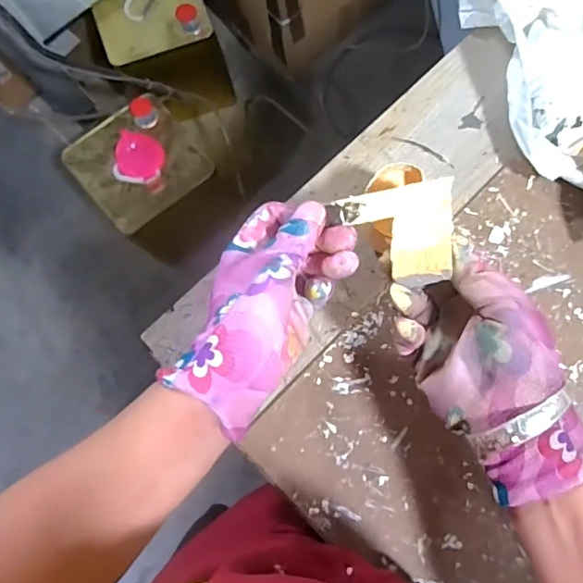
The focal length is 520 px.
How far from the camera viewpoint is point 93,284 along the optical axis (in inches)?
56.93

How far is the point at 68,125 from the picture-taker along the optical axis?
1.563 meters

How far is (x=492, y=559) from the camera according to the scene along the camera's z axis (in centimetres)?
38.5

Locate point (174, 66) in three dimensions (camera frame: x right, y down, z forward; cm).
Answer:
(-28.0, -54.9, 128.3)

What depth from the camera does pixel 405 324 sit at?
30.2 cm

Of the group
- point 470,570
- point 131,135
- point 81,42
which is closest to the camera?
point 470,570

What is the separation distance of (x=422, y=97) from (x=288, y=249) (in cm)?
24.4

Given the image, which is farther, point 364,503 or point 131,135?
point 131,135

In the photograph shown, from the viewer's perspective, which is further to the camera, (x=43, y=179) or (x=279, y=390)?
(x=43, y=179)

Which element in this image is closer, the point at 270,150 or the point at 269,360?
the point at 269,360

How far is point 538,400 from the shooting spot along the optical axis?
25.7cm

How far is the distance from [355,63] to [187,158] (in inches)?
28.12

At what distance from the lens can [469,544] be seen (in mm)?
390

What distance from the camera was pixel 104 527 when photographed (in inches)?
11.58

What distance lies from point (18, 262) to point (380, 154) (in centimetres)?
131.0

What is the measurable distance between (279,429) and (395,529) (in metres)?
0.114

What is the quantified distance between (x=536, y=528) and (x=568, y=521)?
0.061ft

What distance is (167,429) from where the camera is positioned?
0.983 feet

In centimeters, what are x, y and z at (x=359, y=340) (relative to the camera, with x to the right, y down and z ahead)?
(5.6, 3.9, 42.1)

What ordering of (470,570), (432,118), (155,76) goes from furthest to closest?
(155,76) → (432,118) → (470,570)

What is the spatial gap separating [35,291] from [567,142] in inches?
55.40

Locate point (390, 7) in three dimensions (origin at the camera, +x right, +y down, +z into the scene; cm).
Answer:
(29.0, -83.0, 147.1)

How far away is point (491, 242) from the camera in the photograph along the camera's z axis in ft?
1.405
